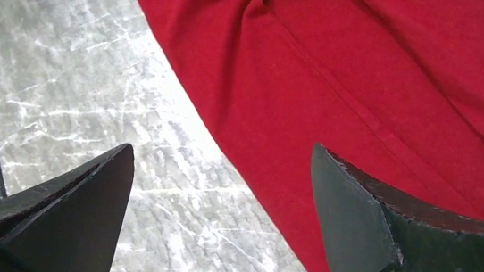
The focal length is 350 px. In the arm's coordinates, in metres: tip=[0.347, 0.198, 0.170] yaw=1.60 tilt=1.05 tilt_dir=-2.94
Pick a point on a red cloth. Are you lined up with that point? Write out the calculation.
Red cloth: pixel (367, 47)
Where the gripper would land if lowered straight down: (280, 159)
Gap right in the picture: about 0.073 m
Gap up in the picture: about 0.090 m
Picture right, in the arm's axes = (cos(yaw), sin(yaw)) = (cos(1.60), sin(1.60)) = (-0.029, 1.000)
Picture up, in the arm's axes = (-sin(yaw), cos(yaw)) = (-1.000, -0.029)
Move = gap right * picture right + gap up * picture up = 0.073 * (-0.029, 1.000) + 0.090 * (-1.000, -0.029) = (-0.092, 0.070) m
Target = tip + move = (0.347, 0.198) + (-0.092, 0.070) = (0.255, 0.268) m
Distance to move = sqrt((-0.092)^2 + 0.070^2) = 0.116 m
Lined up (within 0.02 m)? 0.116 >= 0.02, so no
